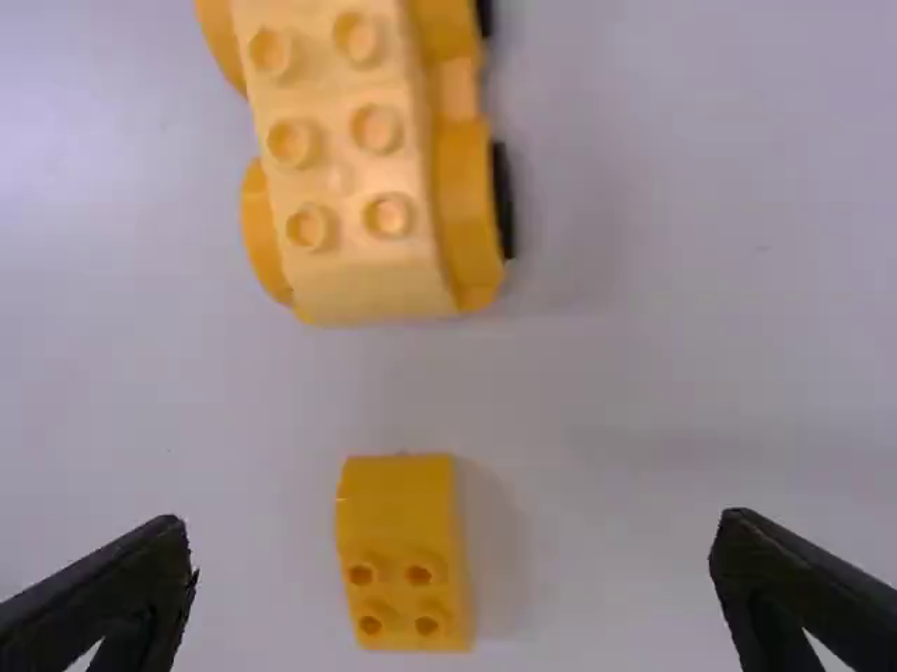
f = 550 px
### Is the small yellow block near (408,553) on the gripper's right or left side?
left

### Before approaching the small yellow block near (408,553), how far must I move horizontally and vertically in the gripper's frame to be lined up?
left: 0.5 inches and down: 1.6 inches

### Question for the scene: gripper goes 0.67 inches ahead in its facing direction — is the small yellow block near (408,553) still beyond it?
yes

